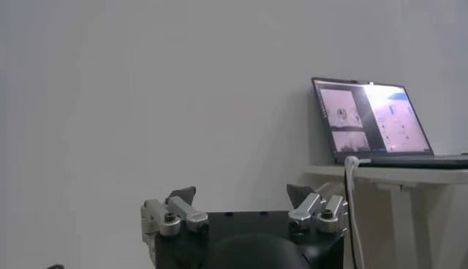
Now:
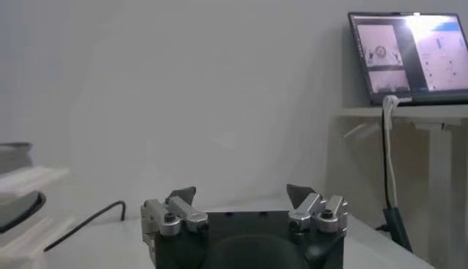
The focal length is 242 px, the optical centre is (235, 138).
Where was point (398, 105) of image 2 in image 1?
[359, 166]
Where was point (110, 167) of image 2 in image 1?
[54, 221]
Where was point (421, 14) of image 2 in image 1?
[375, 83]
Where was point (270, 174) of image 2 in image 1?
hidden
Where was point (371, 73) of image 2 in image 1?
[334, 133]
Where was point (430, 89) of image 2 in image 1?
[388, 150]
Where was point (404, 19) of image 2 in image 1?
[360, 87]
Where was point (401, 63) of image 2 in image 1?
[360, 125]
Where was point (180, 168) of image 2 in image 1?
[137, 224]
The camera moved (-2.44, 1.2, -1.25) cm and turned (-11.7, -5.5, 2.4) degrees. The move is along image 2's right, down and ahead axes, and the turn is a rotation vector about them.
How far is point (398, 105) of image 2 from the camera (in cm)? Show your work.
In image 1: (359, 166)
Lens distortion: small
Without the rotation = (359, 166) rotated by (11.7, 5.5, -2.4) degrees = (390, 111)
Disparity in x = 390 - 398 = -8 px, too small to triangulate
Depth by eye ≈ 45.9 cm
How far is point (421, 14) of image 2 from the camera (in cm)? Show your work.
In image 1: (375, 83)
Lens distortion: small
Without the rotation = (375, 83) rotated by (11.7, 5.5, -2.4) degrees = (417, 14)
Disparity in x = 417 - 421 = -4 px, too small to triangulate
Depth by eye ≈ 64.1 cm
